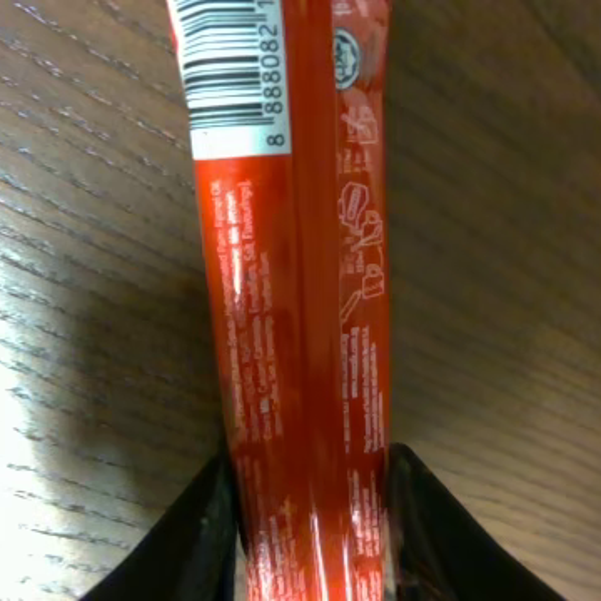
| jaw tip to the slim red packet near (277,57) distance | 70 millimetres |
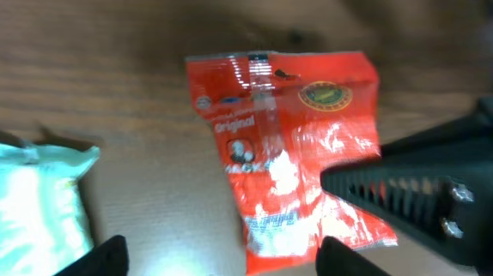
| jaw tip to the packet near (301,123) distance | 93 millimetres |
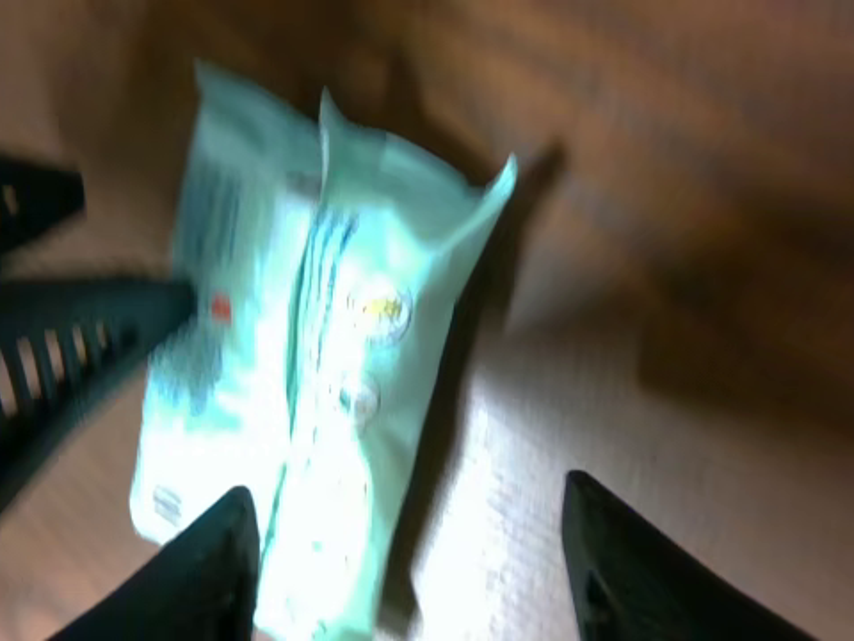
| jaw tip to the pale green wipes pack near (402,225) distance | 53 millimetres |
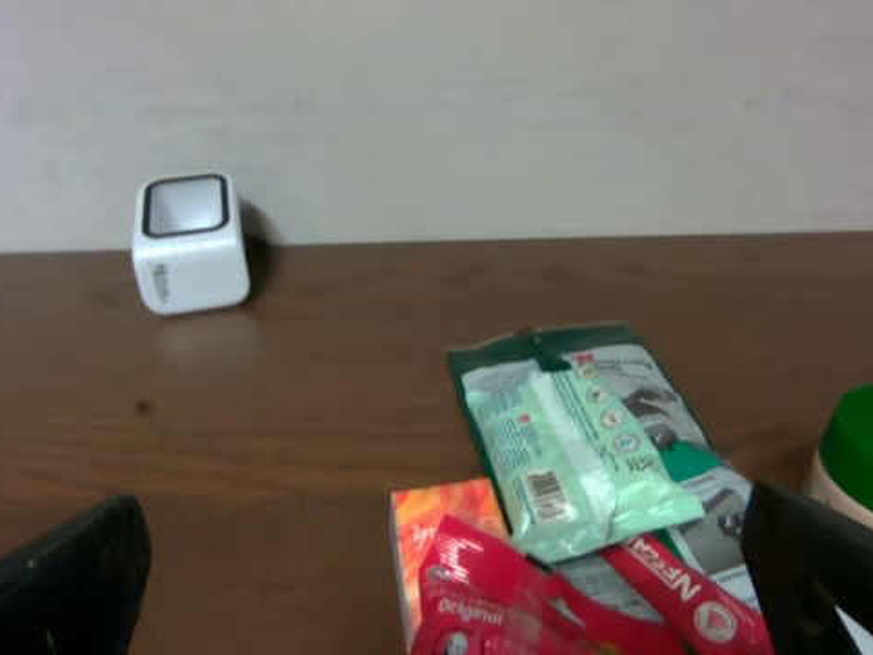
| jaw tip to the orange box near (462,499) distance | 193 millimetres |
